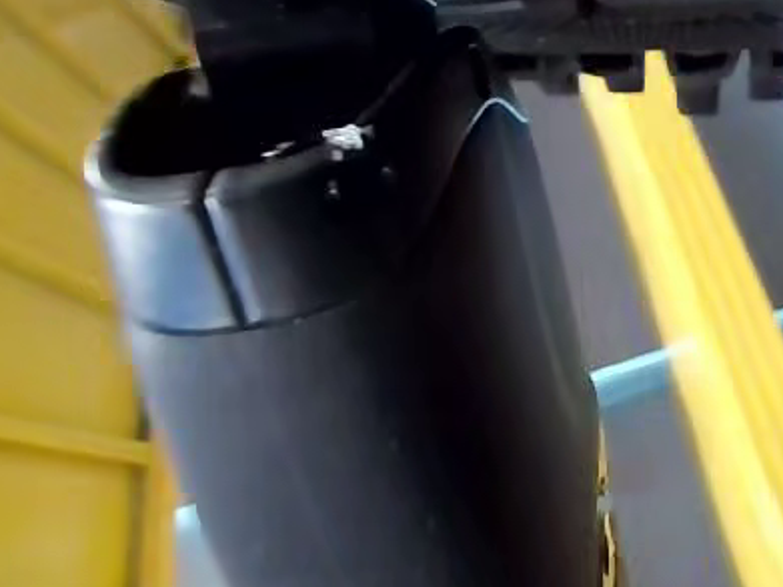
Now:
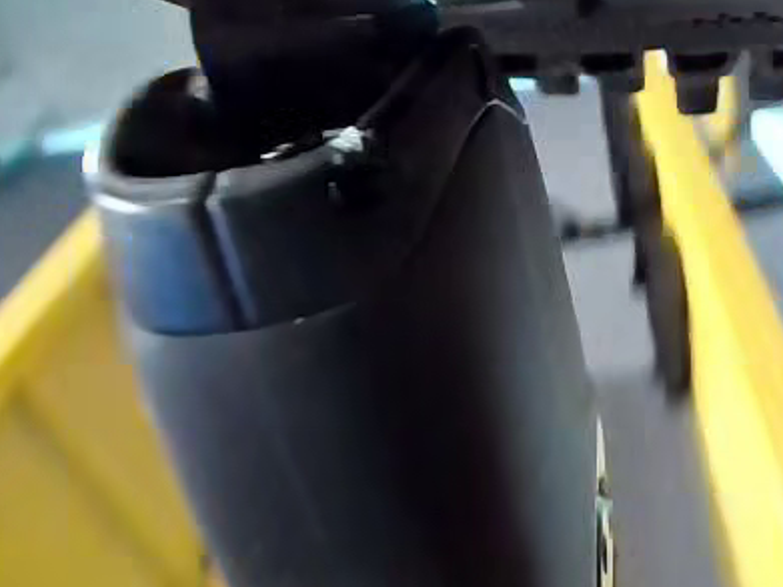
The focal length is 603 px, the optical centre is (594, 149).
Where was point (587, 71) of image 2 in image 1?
on the gripper
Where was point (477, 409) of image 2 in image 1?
on the gripper
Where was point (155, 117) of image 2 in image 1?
on the gripper
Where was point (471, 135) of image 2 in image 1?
on the gripper
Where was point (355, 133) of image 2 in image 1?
on the gripper
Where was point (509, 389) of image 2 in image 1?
on the gripper
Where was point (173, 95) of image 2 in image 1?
on the gripper
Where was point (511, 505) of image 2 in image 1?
on the gripper
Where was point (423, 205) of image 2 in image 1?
on the gripper
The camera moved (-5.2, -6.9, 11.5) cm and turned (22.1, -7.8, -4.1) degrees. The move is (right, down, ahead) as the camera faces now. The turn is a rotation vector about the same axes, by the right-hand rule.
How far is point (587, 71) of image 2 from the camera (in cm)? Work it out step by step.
Match in image 1: it moves with the camera, so can't triangulate
Estimated depth: about 10.1 cm
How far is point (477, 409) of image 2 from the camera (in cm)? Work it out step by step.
Match in image 1: it moves with the camera, so can't triangulate
Estimated depth: about 6.1 cm
